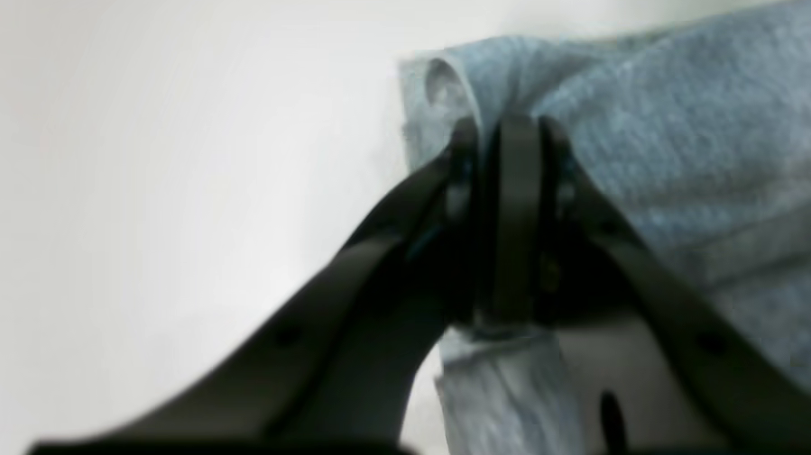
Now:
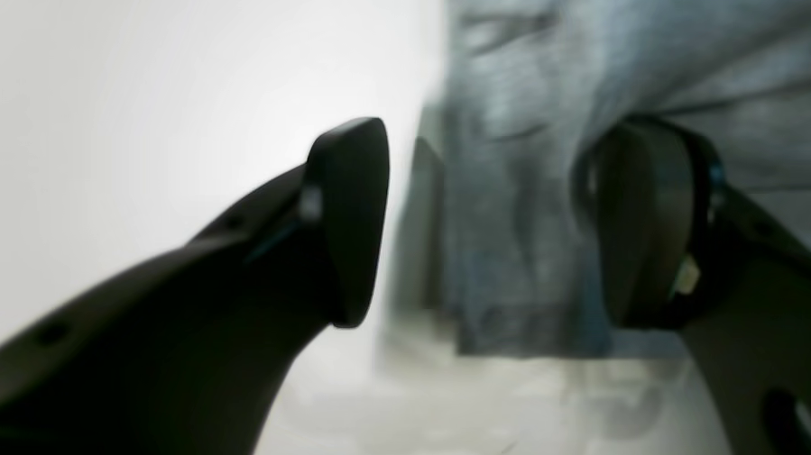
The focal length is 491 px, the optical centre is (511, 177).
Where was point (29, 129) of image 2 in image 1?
out of view
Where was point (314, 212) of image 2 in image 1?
on the gripper
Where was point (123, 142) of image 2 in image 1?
out of view
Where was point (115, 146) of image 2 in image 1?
out of view
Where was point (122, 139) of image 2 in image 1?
out of view
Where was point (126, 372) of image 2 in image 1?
on the gripper
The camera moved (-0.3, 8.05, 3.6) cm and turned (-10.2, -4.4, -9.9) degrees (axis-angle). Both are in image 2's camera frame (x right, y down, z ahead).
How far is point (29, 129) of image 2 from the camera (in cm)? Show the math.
In image 1: out of view, so can't triangulate
Depth ≈ 15.1 cm
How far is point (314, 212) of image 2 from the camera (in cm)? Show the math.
In image 1: it moves with the camera, so can't triangulate
Depth ≈ 7.8 cm
